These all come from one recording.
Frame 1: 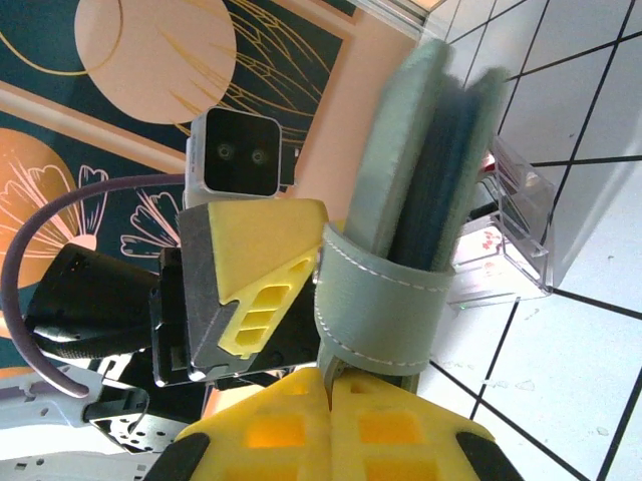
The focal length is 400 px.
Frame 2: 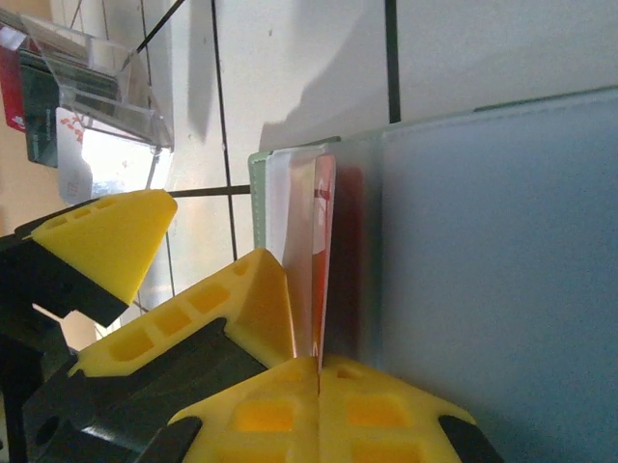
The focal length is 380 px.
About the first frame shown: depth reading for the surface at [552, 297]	28 cm
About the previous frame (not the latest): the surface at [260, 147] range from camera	20 cm
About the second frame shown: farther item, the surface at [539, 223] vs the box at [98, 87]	the box at [98, 87]
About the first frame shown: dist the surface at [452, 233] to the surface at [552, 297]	25 cm
